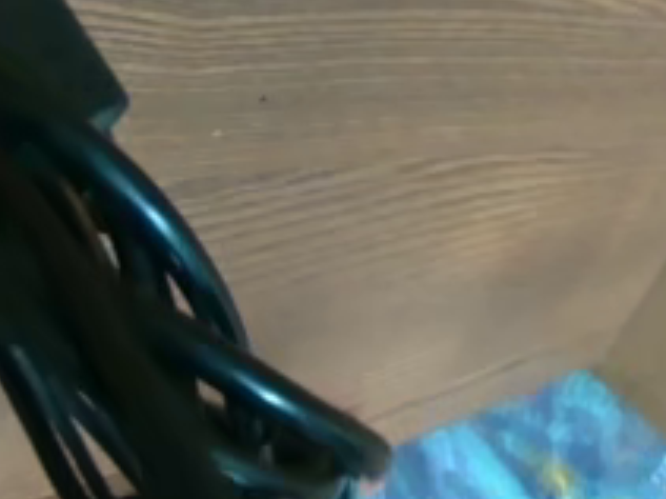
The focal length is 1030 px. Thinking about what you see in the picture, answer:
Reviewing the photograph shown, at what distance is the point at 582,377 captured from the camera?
3.387 feet

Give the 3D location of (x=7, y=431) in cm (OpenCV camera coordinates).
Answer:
(-14.0, 7.8, 44.1)

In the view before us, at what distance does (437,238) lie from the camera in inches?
23.55

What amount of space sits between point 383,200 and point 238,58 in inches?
6.29

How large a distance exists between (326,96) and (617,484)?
2.330 ft

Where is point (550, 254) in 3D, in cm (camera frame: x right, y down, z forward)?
(15.5, 0.3, 73.1)

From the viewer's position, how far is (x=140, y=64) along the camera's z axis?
364mm

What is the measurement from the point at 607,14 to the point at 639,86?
4.09 inches

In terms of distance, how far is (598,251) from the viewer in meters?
0.80

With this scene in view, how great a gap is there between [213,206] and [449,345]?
0.31 metres

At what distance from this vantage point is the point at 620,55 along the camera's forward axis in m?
0.61

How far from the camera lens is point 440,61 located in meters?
0.49

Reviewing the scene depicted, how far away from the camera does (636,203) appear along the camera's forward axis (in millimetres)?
792

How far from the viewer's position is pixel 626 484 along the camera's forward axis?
1015mm

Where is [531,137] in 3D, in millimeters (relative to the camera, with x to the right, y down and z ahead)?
(116, -66, 602)

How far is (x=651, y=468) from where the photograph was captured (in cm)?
99.3
